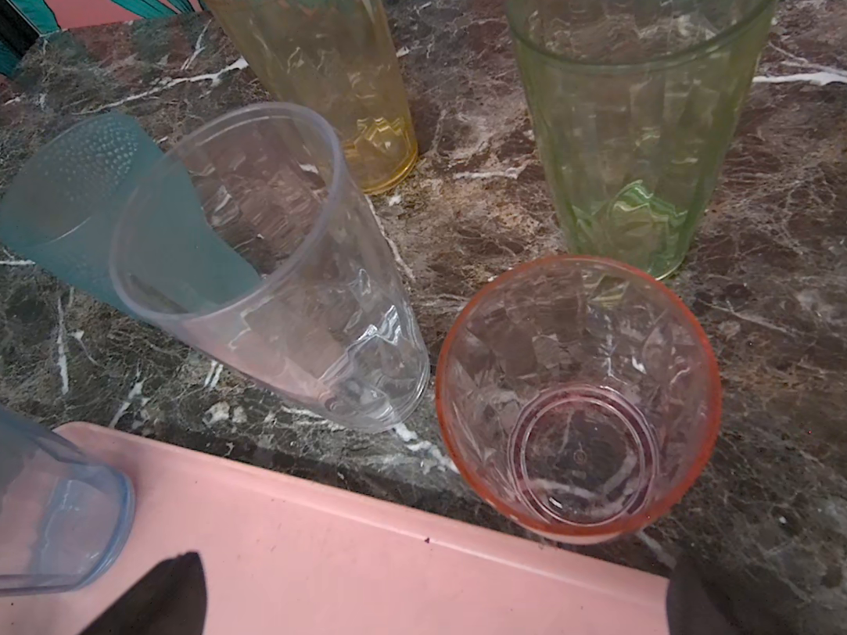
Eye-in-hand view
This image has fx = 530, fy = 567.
Question: Which of the gripper's sides, right or left, faces the short pink tumbler from the wrist camera's view?
Answer: Right.

Question: To push the short pink tumbler aside, should the gripper travel along the right or left part of the frame?
Answer: Right.

